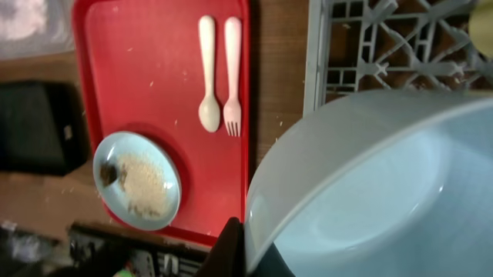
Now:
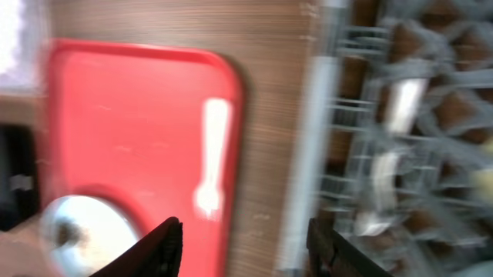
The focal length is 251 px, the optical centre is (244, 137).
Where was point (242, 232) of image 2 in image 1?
[263, 142]
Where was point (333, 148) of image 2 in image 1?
[337, 47]
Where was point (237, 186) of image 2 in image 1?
[255, 99]
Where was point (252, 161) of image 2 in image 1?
[266, 74]
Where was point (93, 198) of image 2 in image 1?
[129, 134]
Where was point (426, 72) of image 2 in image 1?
out of view
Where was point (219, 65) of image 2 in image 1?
out of view
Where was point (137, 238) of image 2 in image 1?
[171, 164]
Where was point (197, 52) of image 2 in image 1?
out of view
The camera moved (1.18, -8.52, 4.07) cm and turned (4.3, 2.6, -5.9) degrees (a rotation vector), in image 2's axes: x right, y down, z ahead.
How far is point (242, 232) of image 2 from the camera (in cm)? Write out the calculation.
Match in image 1: (263, 142)
Lens distortion: small
With the camera's turn undone = (263, 142) rotated by (-4.3, -2.6, 5.9) degrees = (250, 162)
Parallax in y = 162 − 232 = -70 px
Pixels from centre = 162 − 137 = 25 px
Depth = (focal length × move down − pixels from centre × move ahead) / parallax = (251 × (-8.52) − 25 × 4.07) / (-70) = (-2138.52 − 101.75) / (-70) = -2240.27 / (-70) = 32.0 cm
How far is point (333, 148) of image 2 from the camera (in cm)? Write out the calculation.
Match in image 1: (337, 47)
Lens distortion: small
With the camera's turn undone = (337, 47) rotated by (-4.3, -2.6, 5.9) degrees = (330, 78)
Parallax in y = 78 − 148 = -70 px
Pixels from centre = 78 − 137 = -59 px
Depth = (focal length × move down − pixels from centre × move ahead) / parallax = (251 × (-8.52) − (-59) × 4.07) / (-70) = (-2138.52 − (-240.13)) / (-70) = -1898.39 / (-70) = 27.1 cm
